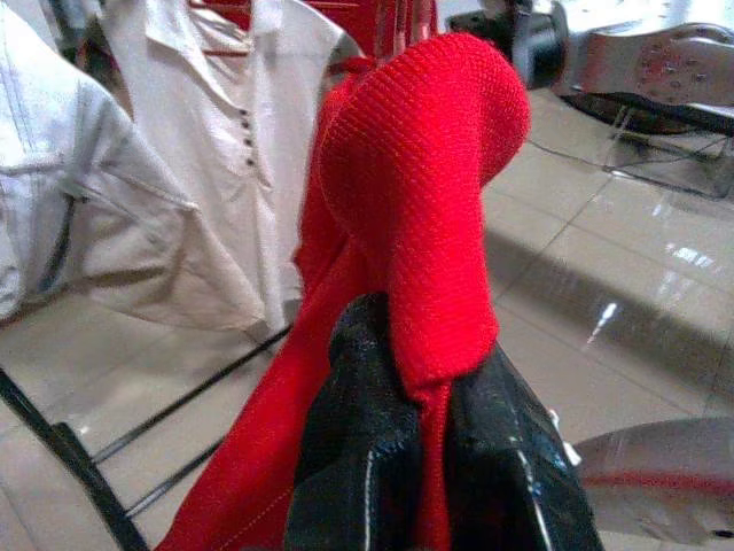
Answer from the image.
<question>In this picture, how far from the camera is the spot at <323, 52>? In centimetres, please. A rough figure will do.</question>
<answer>About 64 centimetres from the camera.</answer>
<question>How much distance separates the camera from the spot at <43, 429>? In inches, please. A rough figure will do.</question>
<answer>27 inches from the camera.</answer>
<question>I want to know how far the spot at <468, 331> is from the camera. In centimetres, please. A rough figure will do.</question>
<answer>Looks like 6 centimetres.</answer>
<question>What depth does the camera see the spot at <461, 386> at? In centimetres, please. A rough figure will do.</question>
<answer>It's about 6 centimetres away.</answer>
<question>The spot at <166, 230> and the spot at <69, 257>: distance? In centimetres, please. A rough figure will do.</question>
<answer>Looks like 12 centimetres.</answer>
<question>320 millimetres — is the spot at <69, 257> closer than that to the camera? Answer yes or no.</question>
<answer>no</answer>
